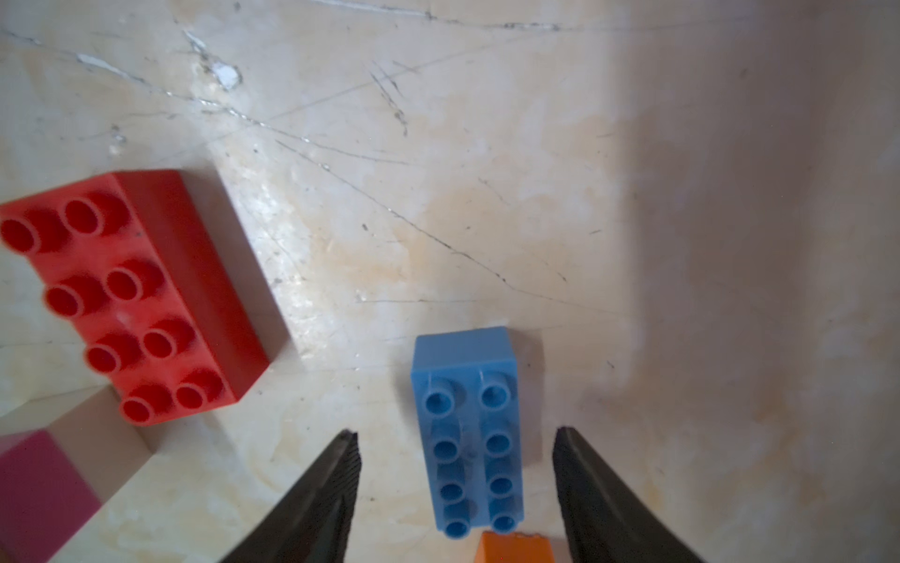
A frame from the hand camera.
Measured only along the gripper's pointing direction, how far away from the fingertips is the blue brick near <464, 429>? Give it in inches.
approximately 0.3 in
